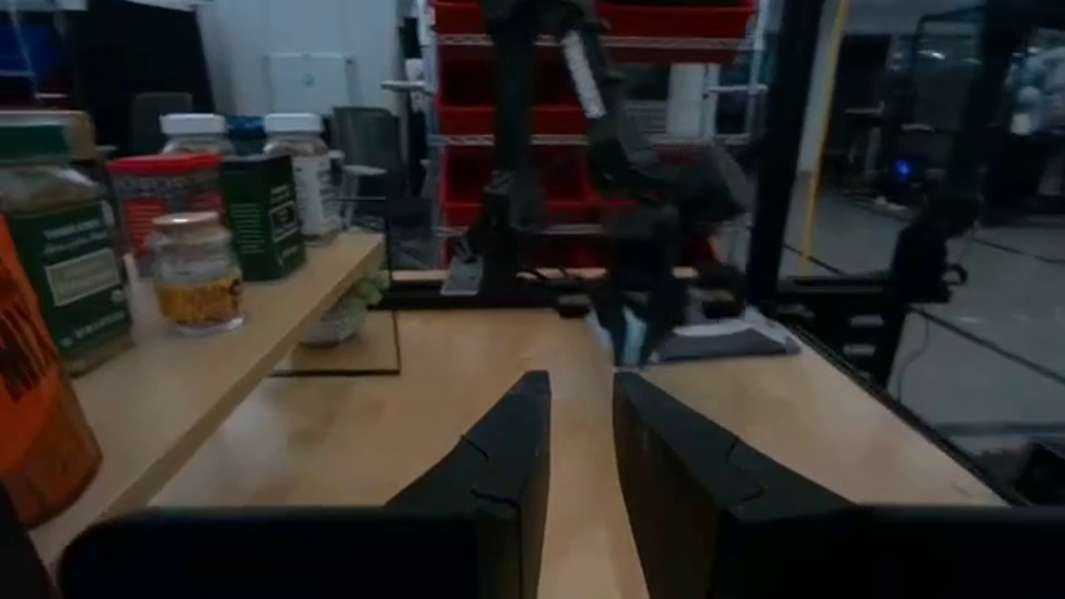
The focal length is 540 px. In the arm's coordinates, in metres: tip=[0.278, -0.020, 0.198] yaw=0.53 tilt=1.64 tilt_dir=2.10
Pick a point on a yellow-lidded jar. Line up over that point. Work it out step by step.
Yellow-lidded jar: pixel (193, 258)
Spot straight below the gripper: below the image
Error right in the image ≈ -0.184 m
Error up in the image ≈ 0.168 m
Image right, in the arm's axes = (cos(yaw), sin(yaw)) = (cos(0.53), sin(0.53)) = (0.863, 0.506)
Image up, in the arm's axes = (-sin(yaw), cos(yaw)) = (-0.506, 0.863)
Move = error right × image right + error up × image up = -0.184 × (0.863, 0.506) + 0.168 × (-0.506, 0.863) = (-0.244, 0.052) m
Goal = tip + move = (0.278, -0.020) + (-0.244, 0.052) = (0.034, 0.032) m
Distance to move = √((-0.244)² + 0.052²) = 0.249 m
Lined up already (within 0.02 m)? 0.249 ≥ 0.02, so no
